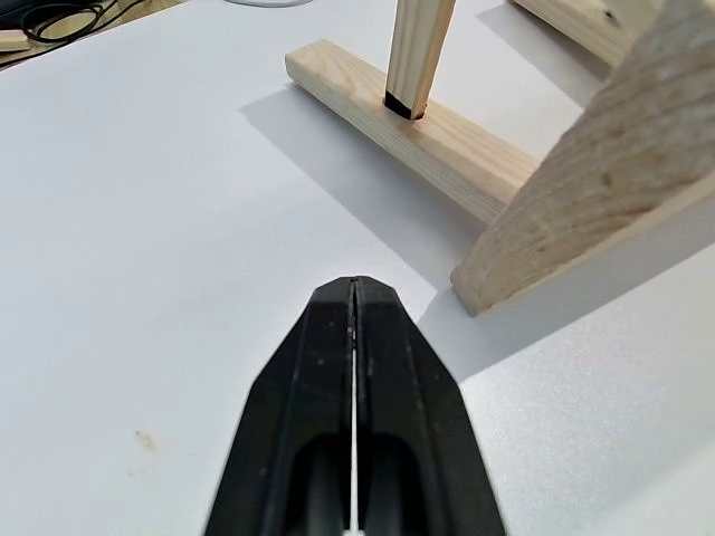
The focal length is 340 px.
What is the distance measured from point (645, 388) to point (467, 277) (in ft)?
0.300

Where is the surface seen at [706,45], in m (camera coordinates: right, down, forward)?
(0.071, -0.046, 0.065)

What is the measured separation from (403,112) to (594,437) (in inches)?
7.47

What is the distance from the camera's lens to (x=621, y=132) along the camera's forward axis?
3.33 inches

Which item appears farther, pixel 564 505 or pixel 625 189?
pixel 564 505

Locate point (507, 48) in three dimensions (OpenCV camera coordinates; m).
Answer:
(0.126, -0.187, 0.279)

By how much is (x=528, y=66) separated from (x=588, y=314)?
8.21 inches

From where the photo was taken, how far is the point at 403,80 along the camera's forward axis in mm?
188

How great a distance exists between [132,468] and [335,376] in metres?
0.152

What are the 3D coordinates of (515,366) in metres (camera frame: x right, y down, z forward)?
(0.076, 0.043, 0.160)

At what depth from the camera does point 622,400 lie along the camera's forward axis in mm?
151

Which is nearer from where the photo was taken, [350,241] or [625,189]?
[625,189]

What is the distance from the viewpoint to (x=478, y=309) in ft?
0.547

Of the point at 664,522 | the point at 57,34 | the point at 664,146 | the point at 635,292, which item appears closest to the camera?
the point at 664,146

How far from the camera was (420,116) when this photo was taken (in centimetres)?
20.1

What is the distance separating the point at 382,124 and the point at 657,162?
0.488 feet

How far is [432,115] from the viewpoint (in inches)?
8.01

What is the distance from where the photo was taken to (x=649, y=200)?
8.6 centimetres

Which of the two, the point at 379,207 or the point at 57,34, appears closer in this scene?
the point at 379,207

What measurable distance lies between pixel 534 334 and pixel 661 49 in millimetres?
124

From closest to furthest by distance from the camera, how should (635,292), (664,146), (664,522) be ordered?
(664,146), (664,522), (635,292)

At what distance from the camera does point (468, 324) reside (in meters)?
0.172

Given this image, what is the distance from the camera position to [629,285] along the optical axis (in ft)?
0.574
